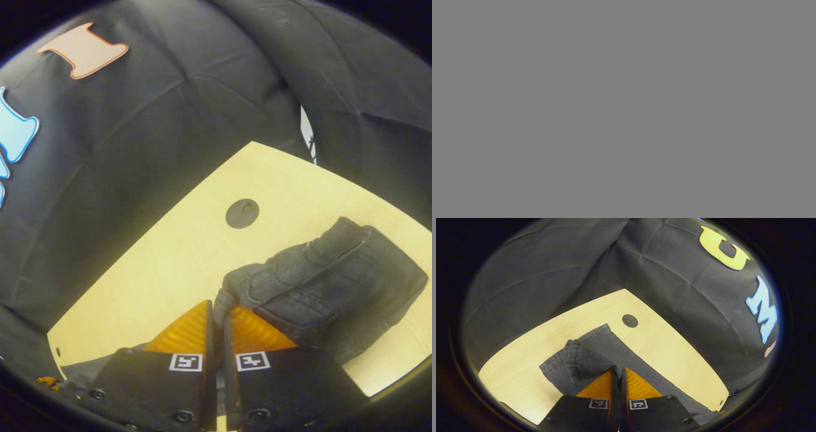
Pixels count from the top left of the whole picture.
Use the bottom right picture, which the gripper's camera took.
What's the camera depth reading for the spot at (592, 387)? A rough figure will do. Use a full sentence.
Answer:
From where the picture was taken, the spot at (592, 387) is about 3 inches away.
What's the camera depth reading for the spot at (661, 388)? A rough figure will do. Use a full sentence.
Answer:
From where the picture was taken, the spot at (661, 388) is about 9 inches away.
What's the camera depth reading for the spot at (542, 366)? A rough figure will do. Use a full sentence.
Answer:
From where the picture was taken, the spot at (542, 366) is about 6 inches away.
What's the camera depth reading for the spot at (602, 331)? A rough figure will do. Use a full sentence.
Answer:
From where the picture was taken, the spot at (602, 331) is about 11 inches away.
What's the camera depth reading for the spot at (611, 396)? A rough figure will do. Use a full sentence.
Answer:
From where the picture was taken, the spot at (611, 396) is about 3 inches away.
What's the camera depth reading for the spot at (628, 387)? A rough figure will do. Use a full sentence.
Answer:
From where the picture was taken, the spot at (628, 387) is about 3 inches away.
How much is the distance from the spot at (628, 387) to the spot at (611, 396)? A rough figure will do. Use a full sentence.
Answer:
The segment joining the spot at (628, 387) and the spot at (611, 396) has a length of 1 inch.
